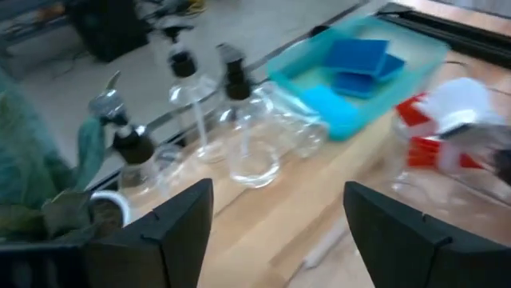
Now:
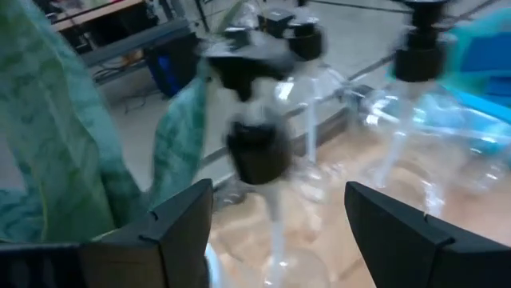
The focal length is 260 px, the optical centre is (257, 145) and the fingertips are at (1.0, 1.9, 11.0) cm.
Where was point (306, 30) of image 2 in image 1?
[182, 58]
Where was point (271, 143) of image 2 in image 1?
[138, 144]
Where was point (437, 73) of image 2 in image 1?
[248, 96]
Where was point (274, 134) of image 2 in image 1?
[140, 140]
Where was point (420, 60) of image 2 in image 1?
[236, 91]
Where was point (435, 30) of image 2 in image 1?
[243, 72]
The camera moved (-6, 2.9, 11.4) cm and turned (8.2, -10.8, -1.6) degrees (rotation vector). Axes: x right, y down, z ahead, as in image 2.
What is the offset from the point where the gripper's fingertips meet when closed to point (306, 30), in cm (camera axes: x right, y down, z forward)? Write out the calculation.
Match in image 1: (182, 58)
Lens distortion: small
With the camera's turn undone = (182, 58) rotated by (-8.2, 10.8, 1.6) degrees = (236, 99)
Shift in x = 236 - 306 = -70 px
Pixels from centre = 236 - 257 = -21 px
Depth = (focal length × move right - pixels from centre × move ahead) / shift = (260 × (-6) - (-21) × 11.4) / (-70) = (-1560 - (-239.4)) / (-70) = -1320.6 / (-70) = 18.9 cm
Right of the camera = (x - centre x) × depth / focal length = (306 - 257) × 18.9 / 260 = 3.6 cm
Down from the camera = (y - centre y) × depth / focal length = (30 - 145) × 18.9 / 260 = -8.4 cm
From the fingertips = (right, down, depth) - fingertips = (3.6, -8.4, 18.9) - (1.0, 1.9, 11.0) = (2.6, -10.3, 7.9) cm
Would closing now pinch that exact spot? no
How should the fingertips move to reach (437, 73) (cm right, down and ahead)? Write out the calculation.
Match in image 1: (248, 96)
Lens distortion: small
With the camera's turn undone = (248, 96) rotated by (-8.2, 10.8, 1.6) degrees = (298, 134)
Shift in x = 298 - 437 = -139 px
Pixels from centre = 298 - 257 = 41 px
Depth = (focal length × move right - pixels from centre × move ahead) / shift = (260 × (-6) - 41 × 11.4) / (-139) = (-1560 - 467.4) / (-139) = -2027.4 / (-139) = 14.6 cm
Right of the camera = (x - centre x) × depth / focal length = (437 - 257) × 14.6 / 260 = 10.1 cm
Down from the camera = (y - centre y) × depth / focal length = (73 - 145) × 14.6 / 260 = -4.0 cm
From the fingertips = (right, down, depth) - fingertips = (10.1, -4.0, 14.6) - (1.0, 1.9, 11.0) = (9.1, -5.9, 3.6) cm
Would closing now pinch that exact spot? no
